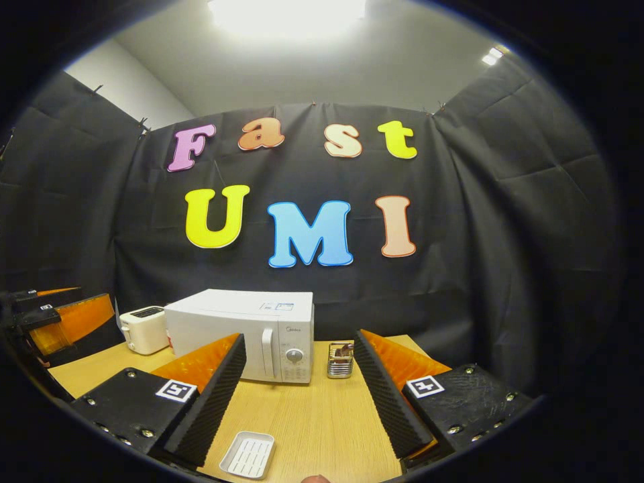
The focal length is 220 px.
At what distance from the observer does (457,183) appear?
89.0cm

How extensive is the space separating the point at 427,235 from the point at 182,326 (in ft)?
3.28

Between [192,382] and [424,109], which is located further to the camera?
[424,109]

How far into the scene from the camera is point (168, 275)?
2.638 feet

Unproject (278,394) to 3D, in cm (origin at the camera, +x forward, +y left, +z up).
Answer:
(40.4, 9.5, -43.8)

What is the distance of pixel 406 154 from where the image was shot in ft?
3.13

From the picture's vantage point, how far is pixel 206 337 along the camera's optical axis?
1.464ft

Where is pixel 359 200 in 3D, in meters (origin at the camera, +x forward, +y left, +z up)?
(0.913, -0.164, 0.203)

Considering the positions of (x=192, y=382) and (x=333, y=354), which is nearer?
(x=192, y=382)

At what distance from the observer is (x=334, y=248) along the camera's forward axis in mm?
878

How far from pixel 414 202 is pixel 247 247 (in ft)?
2.56

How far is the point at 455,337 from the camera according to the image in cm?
74.0

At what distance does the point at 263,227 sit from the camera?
0.88 metres

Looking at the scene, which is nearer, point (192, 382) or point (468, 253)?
point (192, 382)

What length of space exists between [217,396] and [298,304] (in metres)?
0.53

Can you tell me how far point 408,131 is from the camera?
984 mm

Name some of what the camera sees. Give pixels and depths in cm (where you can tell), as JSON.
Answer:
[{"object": "microwave", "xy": [239, 329], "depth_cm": 44.9}, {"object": "metal holder", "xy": [339, 359], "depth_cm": 49.6}, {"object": "white ribbed dish", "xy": [248, 454]}]

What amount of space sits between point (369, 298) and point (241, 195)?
743mm
